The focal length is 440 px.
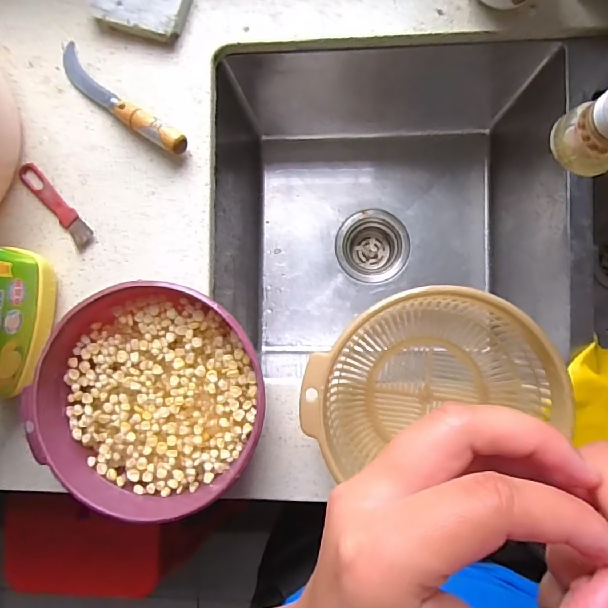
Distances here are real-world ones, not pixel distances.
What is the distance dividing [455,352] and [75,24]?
537 millimetres

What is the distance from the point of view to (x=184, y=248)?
467 mm

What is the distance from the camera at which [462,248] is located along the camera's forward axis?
0.652 meters

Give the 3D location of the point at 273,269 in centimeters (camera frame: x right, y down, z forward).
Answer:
(-4.7, -5.3, 67.3)

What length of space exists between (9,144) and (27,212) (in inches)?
2.78

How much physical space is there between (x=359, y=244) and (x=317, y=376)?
15.26 inches

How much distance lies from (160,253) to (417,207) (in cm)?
38.6

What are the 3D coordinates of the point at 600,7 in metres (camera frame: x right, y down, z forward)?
(0.291, -0.292, 0.433)

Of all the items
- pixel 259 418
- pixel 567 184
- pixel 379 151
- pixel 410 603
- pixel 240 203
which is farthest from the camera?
pixel 379 151

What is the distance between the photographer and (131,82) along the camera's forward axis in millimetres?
476

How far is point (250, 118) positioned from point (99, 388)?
39.2 cm

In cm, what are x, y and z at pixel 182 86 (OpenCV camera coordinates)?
(-13.0, -23.3, 47.1)

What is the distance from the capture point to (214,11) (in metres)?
0.472

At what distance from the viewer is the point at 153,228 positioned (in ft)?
1.541

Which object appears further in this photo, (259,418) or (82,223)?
(82,223)

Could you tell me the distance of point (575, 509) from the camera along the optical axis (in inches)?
4.70

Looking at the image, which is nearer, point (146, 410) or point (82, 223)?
point (146, 410)

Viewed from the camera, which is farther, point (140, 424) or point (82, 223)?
point (82, 223)

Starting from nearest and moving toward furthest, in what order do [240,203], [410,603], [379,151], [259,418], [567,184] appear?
[410,603], [259,418], [567,184], [240,203], [379,151]

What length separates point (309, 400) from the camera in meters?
0.376

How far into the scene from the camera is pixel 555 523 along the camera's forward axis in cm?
11.6

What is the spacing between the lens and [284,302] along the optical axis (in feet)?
2.210

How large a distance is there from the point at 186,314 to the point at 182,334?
0.065ft
